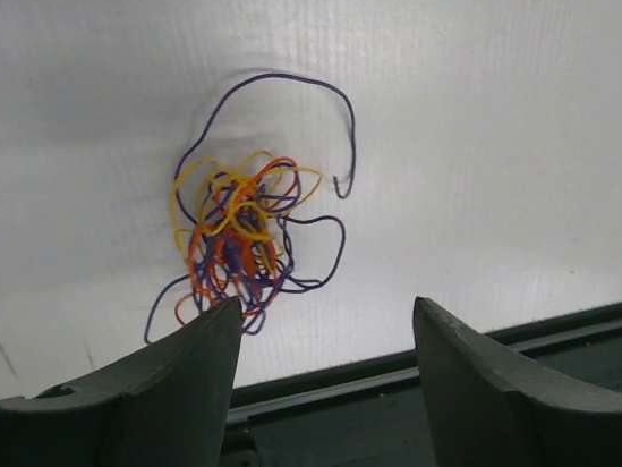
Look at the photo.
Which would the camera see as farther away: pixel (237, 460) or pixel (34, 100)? Pixel (237, 460)
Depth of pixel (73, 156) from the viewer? 211 millimetres
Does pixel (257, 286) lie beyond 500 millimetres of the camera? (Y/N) N
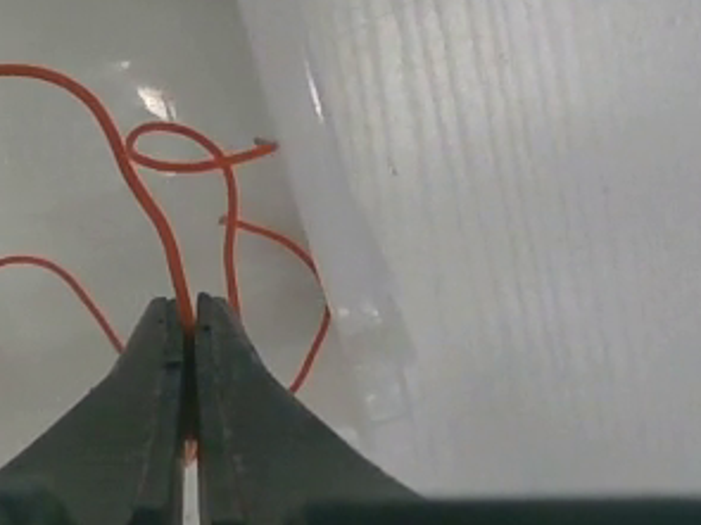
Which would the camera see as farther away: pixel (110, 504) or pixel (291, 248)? Pixel (291, 248)
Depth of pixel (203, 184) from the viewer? 251 millimetres
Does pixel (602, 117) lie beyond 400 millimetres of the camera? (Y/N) N
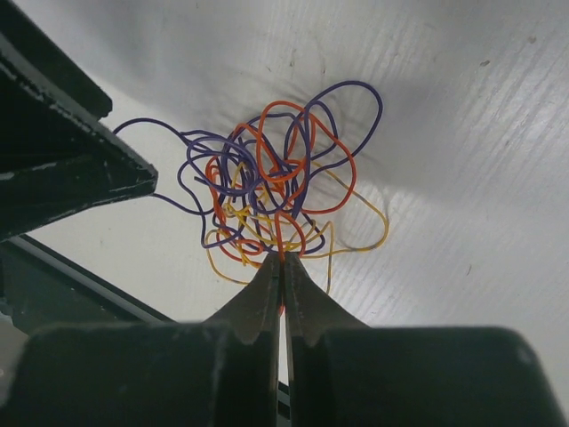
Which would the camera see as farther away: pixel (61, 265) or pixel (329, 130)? Pixel (61, 265)
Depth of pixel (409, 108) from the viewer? 160 millimetres
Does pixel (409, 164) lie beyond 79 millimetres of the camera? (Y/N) Y
